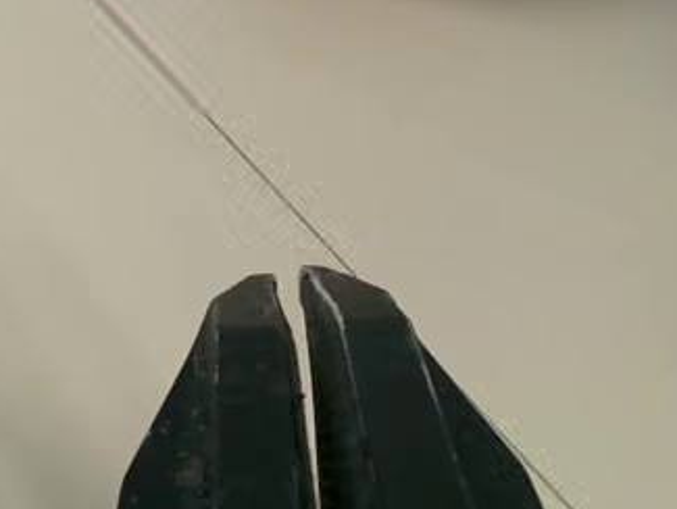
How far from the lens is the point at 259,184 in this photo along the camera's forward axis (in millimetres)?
328

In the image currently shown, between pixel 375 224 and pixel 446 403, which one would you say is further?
pixel 375 224

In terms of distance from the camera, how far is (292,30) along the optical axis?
0.401m

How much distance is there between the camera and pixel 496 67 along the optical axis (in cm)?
38.0

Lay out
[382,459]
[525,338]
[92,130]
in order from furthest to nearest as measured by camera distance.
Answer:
[92,130] → [525,338] → [382,459]

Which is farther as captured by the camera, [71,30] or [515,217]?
[71,30]

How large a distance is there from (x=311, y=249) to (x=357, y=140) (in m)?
0.064

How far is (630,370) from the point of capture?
276mm

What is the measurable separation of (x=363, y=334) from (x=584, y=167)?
28.0 cm

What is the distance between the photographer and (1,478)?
0.793ft

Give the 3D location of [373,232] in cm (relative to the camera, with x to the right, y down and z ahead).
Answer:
(1.3, -0.9, 31.1)

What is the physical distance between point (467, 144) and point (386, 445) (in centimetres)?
28.8

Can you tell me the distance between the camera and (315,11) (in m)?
0.411

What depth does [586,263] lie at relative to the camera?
30.4cm

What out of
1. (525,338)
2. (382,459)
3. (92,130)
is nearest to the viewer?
(382,459)

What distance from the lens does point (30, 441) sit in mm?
251

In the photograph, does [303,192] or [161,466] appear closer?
[161,466]

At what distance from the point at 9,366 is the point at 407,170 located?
0.561 ft

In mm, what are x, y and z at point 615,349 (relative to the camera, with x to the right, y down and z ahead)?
(90, 31, 281)

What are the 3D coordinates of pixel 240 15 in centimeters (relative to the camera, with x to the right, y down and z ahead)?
(-5.0, -12.3, 41.0)

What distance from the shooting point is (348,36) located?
39.6 centimetres

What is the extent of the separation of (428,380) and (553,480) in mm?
192
